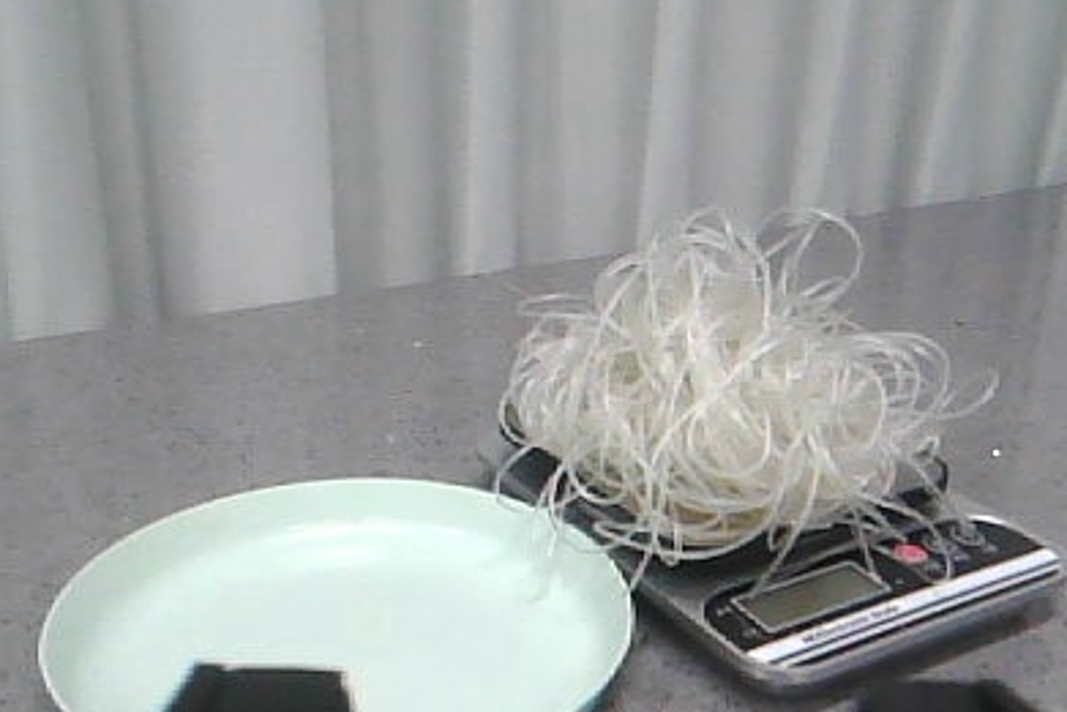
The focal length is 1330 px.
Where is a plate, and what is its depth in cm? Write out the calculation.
Location: (473, 620)
Edge pixels: (76, 575), (601, 691)
Span in pixels = sqrt((601 - 76)**2 + (691 - 575)**2) = 538 px
True span ~ 18.1 cm
Distance from the camera = focal length * true span / span in pixels = 1330 * 18.1 / 538 = 44.7 cm
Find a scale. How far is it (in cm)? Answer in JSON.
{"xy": [855, 606], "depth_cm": 44.6}
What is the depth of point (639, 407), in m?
0.47
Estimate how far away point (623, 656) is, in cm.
41.4
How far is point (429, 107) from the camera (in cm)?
81.7
